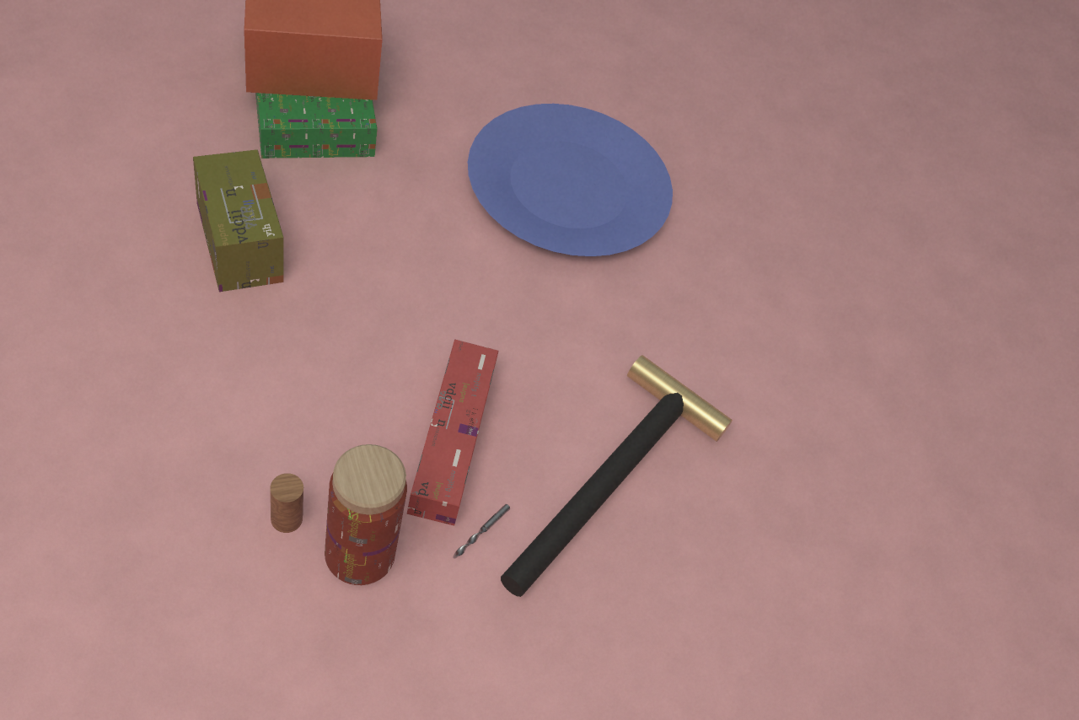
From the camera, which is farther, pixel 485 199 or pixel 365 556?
pixel 485 199

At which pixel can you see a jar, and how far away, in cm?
[364,513], 85.1 cm

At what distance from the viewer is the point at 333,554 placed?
36.36 inches

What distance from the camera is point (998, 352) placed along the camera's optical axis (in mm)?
1251

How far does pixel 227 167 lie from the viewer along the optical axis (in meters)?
1.108

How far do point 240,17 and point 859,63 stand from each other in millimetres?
806

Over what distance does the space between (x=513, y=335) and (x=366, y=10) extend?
1.259ft

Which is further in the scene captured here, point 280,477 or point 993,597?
point 993,597

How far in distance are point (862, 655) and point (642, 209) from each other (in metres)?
0.533

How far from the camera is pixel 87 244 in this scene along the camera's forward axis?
1109 millimetres

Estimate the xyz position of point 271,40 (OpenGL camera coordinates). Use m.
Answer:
(-0.275, 0.329, -1.156)

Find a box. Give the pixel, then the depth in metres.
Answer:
[238,220], 1.072 metres

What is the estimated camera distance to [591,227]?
124.2 centimetres

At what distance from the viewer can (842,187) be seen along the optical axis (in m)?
1.363

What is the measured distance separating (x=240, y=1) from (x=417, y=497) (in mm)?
718

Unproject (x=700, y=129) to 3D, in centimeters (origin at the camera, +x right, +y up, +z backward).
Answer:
(19.7, 28.2, -137.7)

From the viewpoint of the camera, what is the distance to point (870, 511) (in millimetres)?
1097

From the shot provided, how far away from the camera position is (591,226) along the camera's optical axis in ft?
4.079

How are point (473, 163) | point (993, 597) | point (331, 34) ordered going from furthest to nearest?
point (473, 163) > point (331, 34) > point (993, 597)
